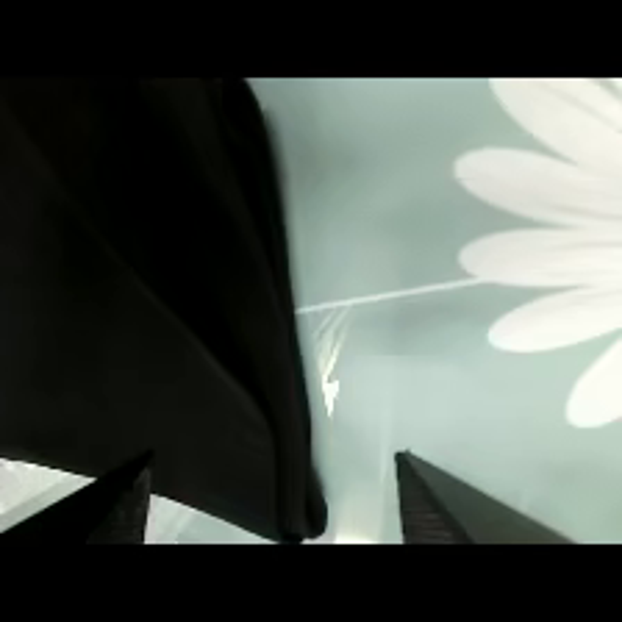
Input: What's the distance to the point at x=620, y=467 from the camera position? Roughly is fine. Answer in a sentence.
Output: Along the camera's viewing axis, the point at x=620, y=467 is 0.18m out.
Input: Work out whether the point at x=503, y=509 or the point at x=354, y=259 is the more distant one. Answer in a sentence.
Output: Of the point at x=503, y=509 and the point at x=354, y=259, the camera is farther from the point at x=354, y=259.
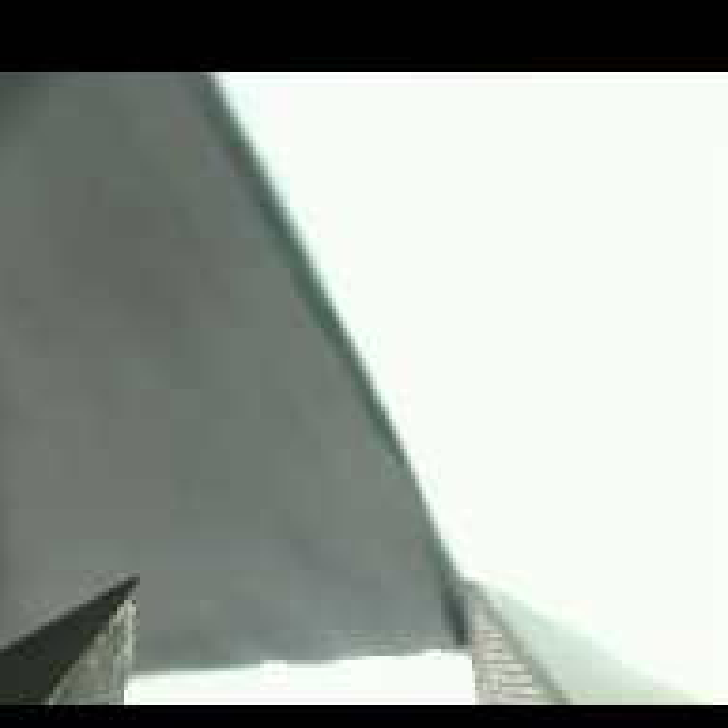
Input: What's the distance to the point at x=66, y=262 from the camera position? Roughly is fine. Answer in a sentence.
Output: Along the camera's viewing axis, the point at x=66, y=262 is 0.26m out.
Input: Work out whether the point at x=707, y=360 or the point at x=88, y=190 is the more distant one. Answer in a sentence.
Output: Of the point at x=707, y=360 and the point at x=88, y=190, the camera is farther from the point at x=88, y=190.
